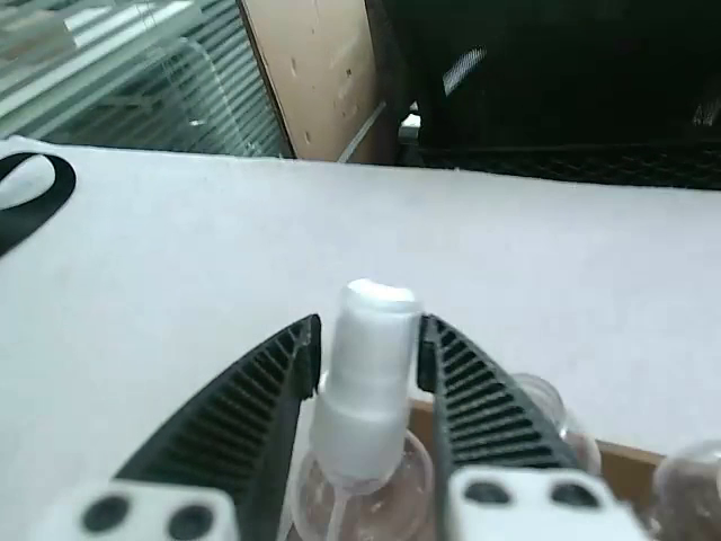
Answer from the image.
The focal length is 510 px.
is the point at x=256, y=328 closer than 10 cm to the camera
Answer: no
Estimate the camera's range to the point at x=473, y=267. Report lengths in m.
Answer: Close to 0.342 m.
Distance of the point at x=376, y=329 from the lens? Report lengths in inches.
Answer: 5.1 in from the camera.
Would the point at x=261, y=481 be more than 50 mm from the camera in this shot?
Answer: yes
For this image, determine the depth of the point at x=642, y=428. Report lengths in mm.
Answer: Roughly 243 mm.
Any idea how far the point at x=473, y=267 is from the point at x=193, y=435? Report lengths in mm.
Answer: I get 271 mm.
